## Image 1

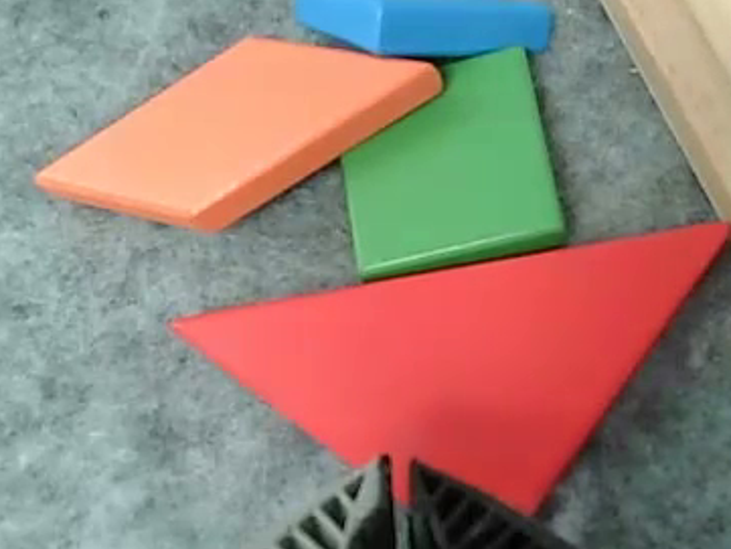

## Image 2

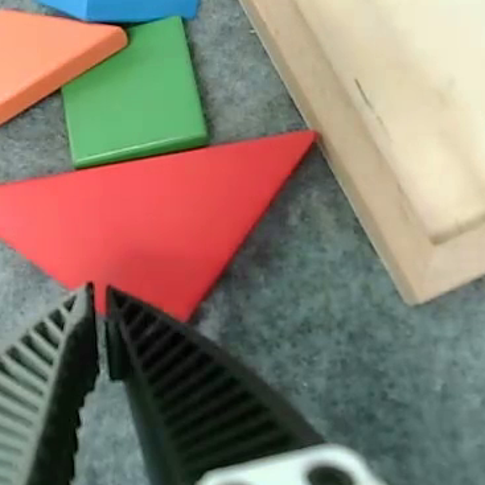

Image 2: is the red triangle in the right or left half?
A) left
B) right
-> A)
